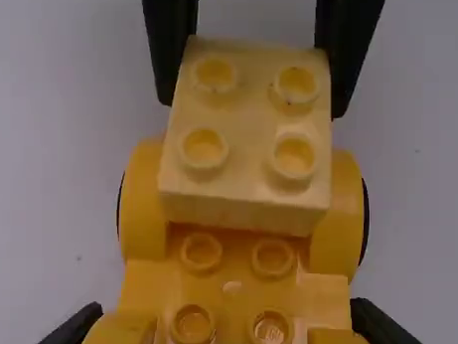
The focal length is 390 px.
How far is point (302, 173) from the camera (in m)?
0.07
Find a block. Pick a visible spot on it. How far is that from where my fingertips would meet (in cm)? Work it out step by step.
Where the fingertips would meet: pixel (227, 322), depth ≈ 9.5 cm
Block: pixel (246, 163), depth ≈ 7.4 cm
Forward = object depth - fingertip depth = 7.4 - 9.5 = -2.1 cm
Right of the fingertips ≈ 0.4 cm
Down from the fingertips ≈ -3.8 cm
Total distance = √(forward² + right² + down²) = √((-2.1)² + 0.4² + (-3.8)²) = 4.4 cm
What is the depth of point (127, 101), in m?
0.15
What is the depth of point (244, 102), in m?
0.08
